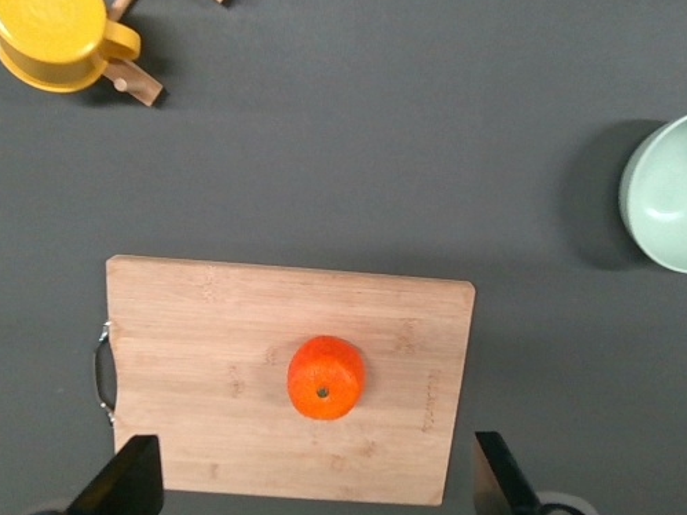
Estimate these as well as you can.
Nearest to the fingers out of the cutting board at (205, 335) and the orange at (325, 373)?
Nearer: the orange

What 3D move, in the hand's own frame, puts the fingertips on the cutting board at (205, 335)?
Left 12.6 cm, then down 3.0 cm, then forward 32.7 cm

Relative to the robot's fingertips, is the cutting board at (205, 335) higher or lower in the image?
Higher

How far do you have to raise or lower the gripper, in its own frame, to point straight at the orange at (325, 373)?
Down 5.2 cm

